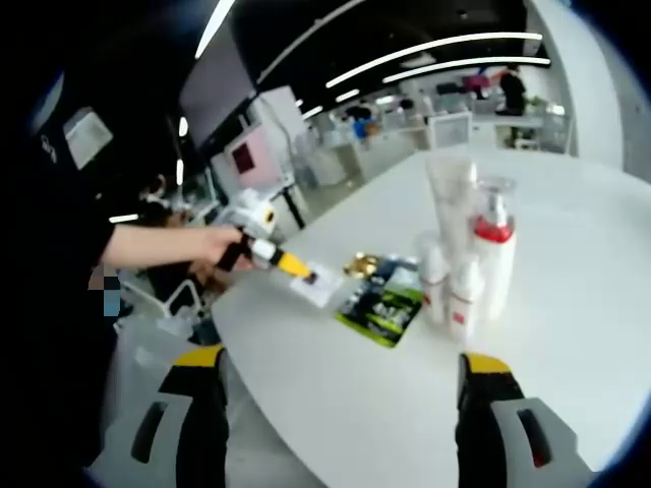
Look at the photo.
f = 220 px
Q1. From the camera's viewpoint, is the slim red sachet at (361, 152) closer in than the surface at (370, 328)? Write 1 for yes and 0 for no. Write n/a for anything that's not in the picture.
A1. n/a

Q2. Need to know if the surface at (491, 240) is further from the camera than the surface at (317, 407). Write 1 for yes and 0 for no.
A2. 0

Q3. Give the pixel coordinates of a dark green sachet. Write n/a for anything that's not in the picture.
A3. (385, 305)

